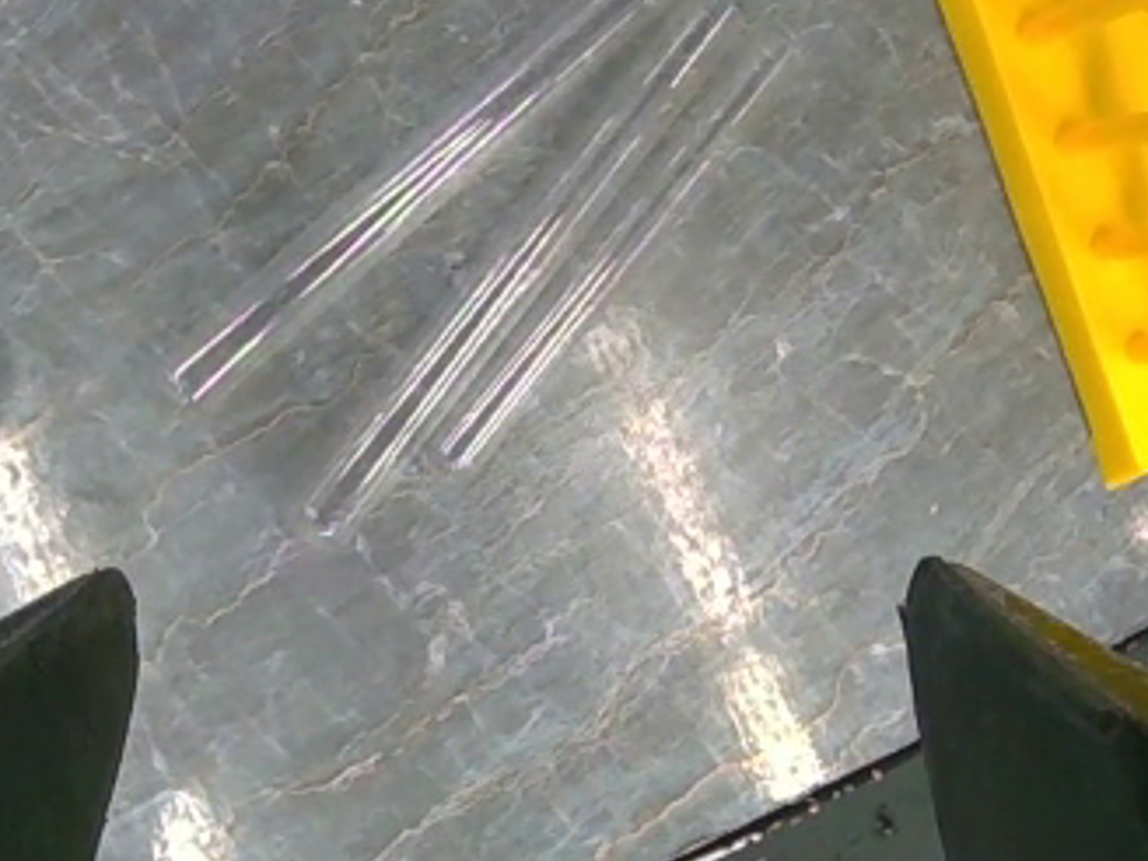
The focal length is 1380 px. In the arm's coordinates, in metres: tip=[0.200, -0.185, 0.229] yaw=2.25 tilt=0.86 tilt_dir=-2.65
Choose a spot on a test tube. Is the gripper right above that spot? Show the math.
Test tube: at (355, 232)
Where the gripper would land: (358, 468)
Gap right in the image ≈ 0.000 m
Gap up in the image ≈ 0.062 m
Image right, in the arm's axes = (cos(yaw), sin(yaw)) = (cos(2.25), sin(2.25)) = (-0.628, 0.778)
Image up, in the arm's axes = (-sin(yaw), cos(yaw)) = (-0.778, -0.628)
Move = gap right · image right + gap up · image up = 0.000 · (-0.628, 0.778) + 0.062 · (-0.778, -0.628) = (-0.048, -0.039) m
Goal = tip + move = (0.200, -0.185) + (-0.048, -0.039) = (0.152, -0.224) m
Distance to move = √((-0.048)² + (-0.039)²) = 0.062 m
Lined up (within 0.02 m)? 0.062 ≥ 0.02, so no
